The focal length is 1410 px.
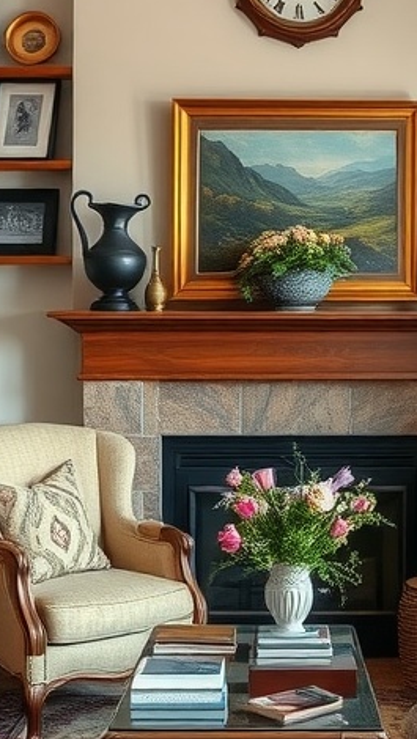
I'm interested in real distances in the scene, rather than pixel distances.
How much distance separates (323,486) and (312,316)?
174cm

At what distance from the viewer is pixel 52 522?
4920 millimetres

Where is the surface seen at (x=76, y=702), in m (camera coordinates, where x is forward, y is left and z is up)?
(4.99, 0.45, -1.15)

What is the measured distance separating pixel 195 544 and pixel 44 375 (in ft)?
3.06

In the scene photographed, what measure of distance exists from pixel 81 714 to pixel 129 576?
18.8 inches

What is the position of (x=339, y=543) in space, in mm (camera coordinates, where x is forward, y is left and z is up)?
(3727, -345, -457)

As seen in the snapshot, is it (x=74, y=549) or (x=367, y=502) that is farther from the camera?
(x=74, y=549)

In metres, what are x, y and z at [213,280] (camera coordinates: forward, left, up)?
(5.53, -0.02, 0.35)

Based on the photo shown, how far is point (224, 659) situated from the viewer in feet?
11.7

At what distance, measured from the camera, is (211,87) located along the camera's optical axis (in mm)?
5542

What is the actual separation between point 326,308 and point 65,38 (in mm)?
1561

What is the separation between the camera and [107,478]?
5254 millimetres

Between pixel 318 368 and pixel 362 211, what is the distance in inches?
25.7

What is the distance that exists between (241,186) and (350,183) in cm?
43

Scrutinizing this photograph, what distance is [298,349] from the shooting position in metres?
5.43

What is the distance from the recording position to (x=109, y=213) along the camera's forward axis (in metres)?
5.39

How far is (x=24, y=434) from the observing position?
5.24 metres

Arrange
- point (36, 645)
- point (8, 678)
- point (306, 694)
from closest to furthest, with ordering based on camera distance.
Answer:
point (306, 694)
point (36, 645)
point (8, 678)

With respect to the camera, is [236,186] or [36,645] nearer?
[36,645]

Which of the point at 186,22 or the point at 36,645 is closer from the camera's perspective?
the point at 36,645

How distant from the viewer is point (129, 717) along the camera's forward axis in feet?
10.6

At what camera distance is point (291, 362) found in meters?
5.43

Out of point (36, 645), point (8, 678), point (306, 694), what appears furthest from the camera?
point (8, 678)
